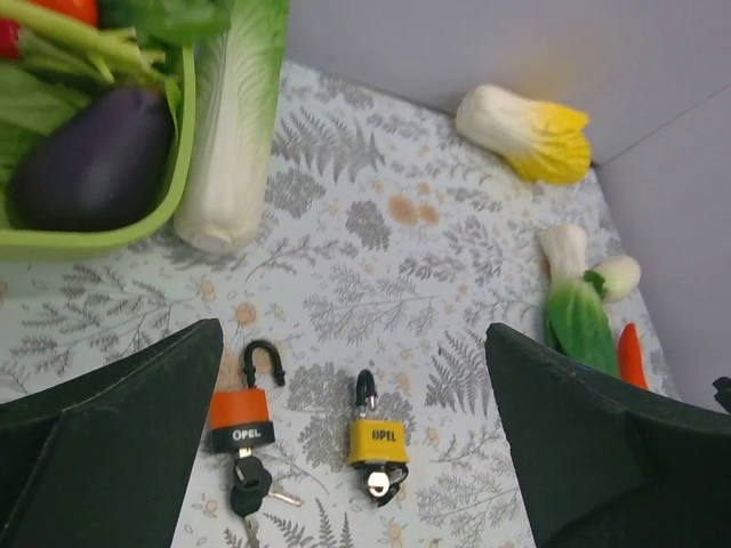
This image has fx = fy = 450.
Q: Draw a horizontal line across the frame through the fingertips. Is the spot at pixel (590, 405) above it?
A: No.
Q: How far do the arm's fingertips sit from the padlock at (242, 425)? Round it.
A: About 21 cm from the padlock at (242, 425).
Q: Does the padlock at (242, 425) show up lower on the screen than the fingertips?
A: Yes.
